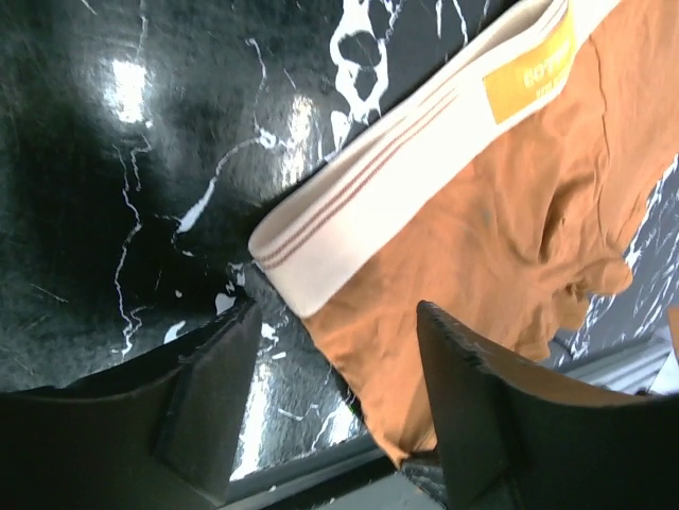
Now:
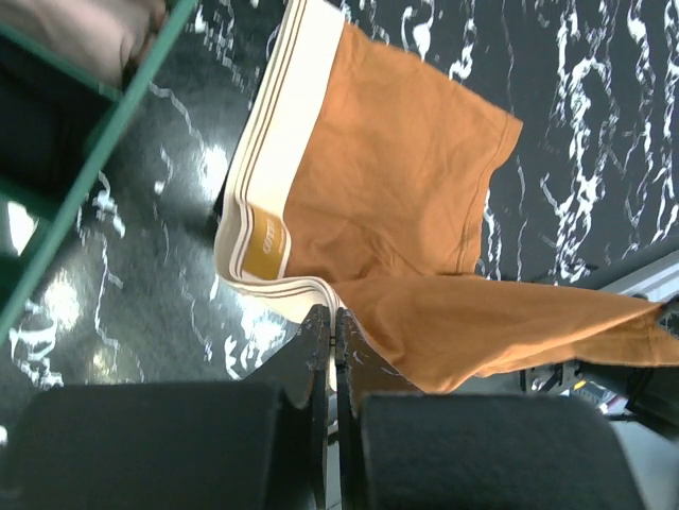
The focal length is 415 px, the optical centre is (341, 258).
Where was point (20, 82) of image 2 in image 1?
out of view
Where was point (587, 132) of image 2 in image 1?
[658, 198]
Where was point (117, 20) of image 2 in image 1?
out of view
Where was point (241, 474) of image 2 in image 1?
on the gripper
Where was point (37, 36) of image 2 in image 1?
out of view
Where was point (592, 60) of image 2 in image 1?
out of view
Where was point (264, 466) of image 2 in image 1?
on the gripper
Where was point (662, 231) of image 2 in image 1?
[642, 328]
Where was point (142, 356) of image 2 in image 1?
out of view
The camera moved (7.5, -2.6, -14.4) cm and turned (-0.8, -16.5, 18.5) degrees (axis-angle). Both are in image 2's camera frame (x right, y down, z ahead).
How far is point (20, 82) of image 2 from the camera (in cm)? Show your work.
Same point in image 1: out of view, so can't triangulate
Depth by eye: about 18.4 cm
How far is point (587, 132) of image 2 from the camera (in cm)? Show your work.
Same point in image 1: (658, 198)
Lens distortion: small
Without the rotation = (658, 198) rotated by (0.8, 16.5, -18.5) degrees = (853, 18)
Parallax in x = 853 - 587 = 266 px
Pixels from centre = 853 - 341 = 512 px
Depth = (focal length * move right - pixels from centre * move ahead) / parallax = (415 * 7.5 - 512 * (-14.4)) / 266 = (3112.5 - (-7372.8)) / 266 = 10485.3 / 266 = 39.4 cm
